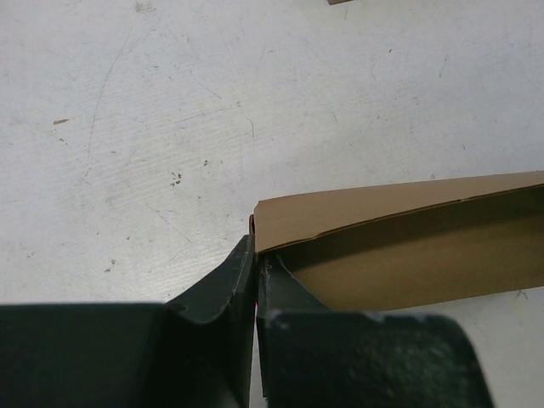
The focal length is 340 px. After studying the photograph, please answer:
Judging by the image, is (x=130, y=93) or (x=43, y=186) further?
(x=130, y=93)

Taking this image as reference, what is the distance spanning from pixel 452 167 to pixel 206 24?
0.245 metres

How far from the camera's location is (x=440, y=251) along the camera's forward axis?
0.633 ft

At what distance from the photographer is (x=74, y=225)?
24.8 centimetres

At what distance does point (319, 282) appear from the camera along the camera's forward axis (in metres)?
0.176

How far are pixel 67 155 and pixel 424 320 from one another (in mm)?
295

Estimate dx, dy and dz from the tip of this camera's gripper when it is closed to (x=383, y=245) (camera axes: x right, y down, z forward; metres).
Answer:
(0.068, 0.004, 0.037)

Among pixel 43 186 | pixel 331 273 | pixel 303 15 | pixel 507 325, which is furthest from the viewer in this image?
pixel 303 15

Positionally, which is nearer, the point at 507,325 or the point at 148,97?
the point at 507,325

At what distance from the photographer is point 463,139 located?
26.8cm

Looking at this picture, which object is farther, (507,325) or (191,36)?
(191,36)

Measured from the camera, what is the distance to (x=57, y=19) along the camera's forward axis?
300mm

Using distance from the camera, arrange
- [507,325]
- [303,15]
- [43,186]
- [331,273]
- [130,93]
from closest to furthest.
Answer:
[331,273] < [507,325] < [43,186] < [130,93] < [303,15]

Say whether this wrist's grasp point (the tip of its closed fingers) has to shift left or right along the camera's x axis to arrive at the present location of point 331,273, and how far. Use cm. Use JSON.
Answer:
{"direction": "right", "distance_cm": 3.7}

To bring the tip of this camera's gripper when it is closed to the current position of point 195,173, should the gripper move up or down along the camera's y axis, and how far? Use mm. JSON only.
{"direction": "up", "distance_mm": 43}

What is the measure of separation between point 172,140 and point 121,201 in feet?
0.203

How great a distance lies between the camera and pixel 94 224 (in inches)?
9.79

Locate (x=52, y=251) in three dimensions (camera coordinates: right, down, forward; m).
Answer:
(-0.160, 0.032, 0.243)

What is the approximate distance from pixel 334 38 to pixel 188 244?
0.218 m

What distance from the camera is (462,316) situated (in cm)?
23.0

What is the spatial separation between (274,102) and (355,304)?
176mm

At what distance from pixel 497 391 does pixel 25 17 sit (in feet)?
1.579

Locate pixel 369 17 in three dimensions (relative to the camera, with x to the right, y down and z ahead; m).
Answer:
(0.090, -0.174, 0.302)

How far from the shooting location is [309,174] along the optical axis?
0.260 meters

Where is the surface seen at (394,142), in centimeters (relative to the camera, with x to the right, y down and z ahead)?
(10.0, -5.2, 26.7)

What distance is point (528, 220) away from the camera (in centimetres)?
19.6

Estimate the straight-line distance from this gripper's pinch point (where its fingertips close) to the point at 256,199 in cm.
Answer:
10.8
